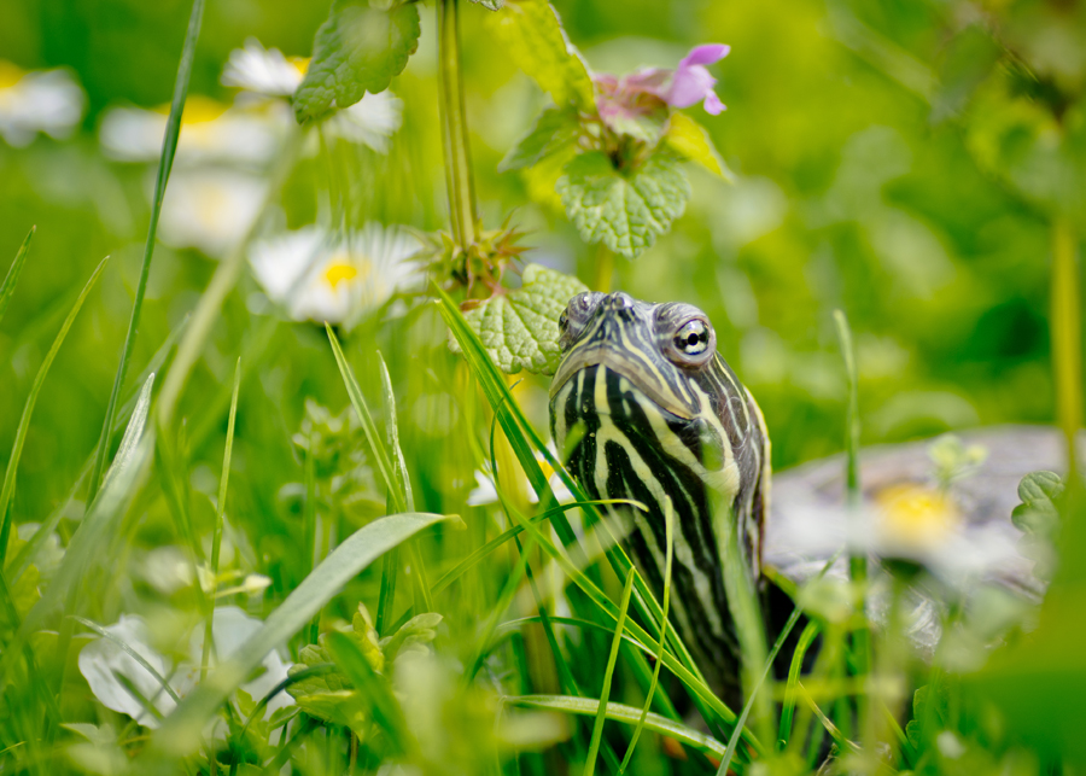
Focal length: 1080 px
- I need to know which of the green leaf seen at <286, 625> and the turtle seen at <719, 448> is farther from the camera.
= turtle
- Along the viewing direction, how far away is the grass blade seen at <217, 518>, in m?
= 0.173
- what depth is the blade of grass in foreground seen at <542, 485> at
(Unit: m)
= 0.176
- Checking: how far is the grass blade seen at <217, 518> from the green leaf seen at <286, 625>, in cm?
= 4.0
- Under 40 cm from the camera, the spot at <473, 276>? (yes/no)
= Yes
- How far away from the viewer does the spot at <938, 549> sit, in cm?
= 19.6
